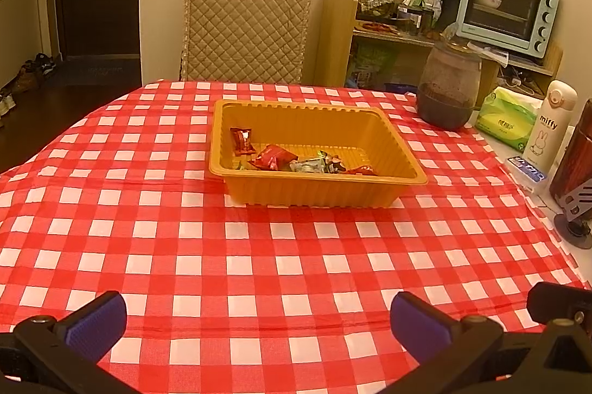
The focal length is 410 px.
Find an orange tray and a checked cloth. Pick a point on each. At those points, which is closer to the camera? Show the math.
Orange tray: pixel (308, 195), depth ≈ 51.4 cm
Checked cloth: pixel (247, 265), depth ≈ 44.7 cm
Compare the depths: 44.7 < 51.4
Answer: checked cloth
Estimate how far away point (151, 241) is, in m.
0.462
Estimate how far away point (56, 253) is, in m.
0.431
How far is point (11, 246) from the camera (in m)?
0.428
